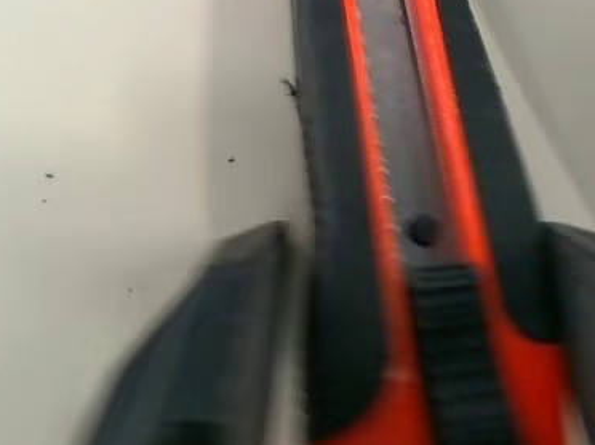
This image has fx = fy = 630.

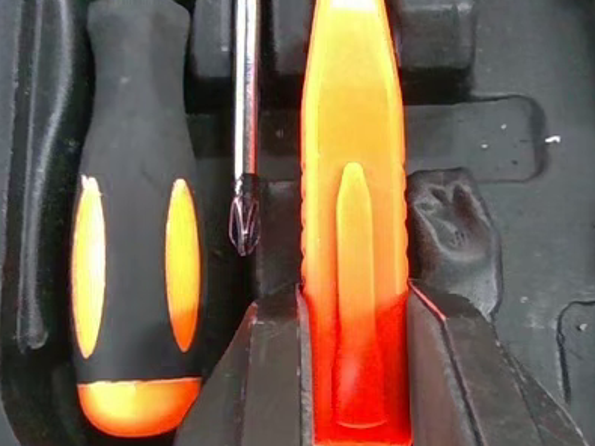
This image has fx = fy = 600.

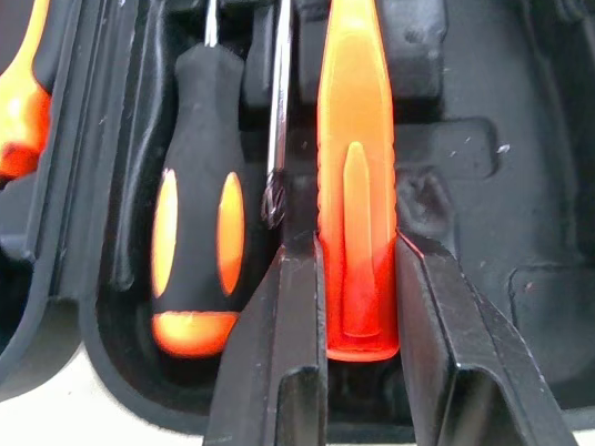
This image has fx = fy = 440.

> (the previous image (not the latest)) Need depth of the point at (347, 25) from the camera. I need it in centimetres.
10.3cm
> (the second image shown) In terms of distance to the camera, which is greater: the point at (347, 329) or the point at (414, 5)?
the point at (414, 5)
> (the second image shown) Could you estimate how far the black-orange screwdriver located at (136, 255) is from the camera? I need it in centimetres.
10.5cm
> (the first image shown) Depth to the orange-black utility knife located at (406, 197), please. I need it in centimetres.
9.8cm
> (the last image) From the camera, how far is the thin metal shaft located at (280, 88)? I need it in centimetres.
11.8cm
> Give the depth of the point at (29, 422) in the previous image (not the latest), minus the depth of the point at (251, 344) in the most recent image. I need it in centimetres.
3.5cm
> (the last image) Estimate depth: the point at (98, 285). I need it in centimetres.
10.1cm
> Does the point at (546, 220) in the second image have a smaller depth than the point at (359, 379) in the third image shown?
no
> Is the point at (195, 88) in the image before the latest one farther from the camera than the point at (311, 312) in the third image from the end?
yes
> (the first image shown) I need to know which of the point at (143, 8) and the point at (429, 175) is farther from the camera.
the point at (143, 8)
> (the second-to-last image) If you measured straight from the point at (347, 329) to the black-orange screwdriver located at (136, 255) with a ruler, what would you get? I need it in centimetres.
4.0cm
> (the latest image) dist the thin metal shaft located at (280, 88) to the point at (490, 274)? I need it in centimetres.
7.4cm
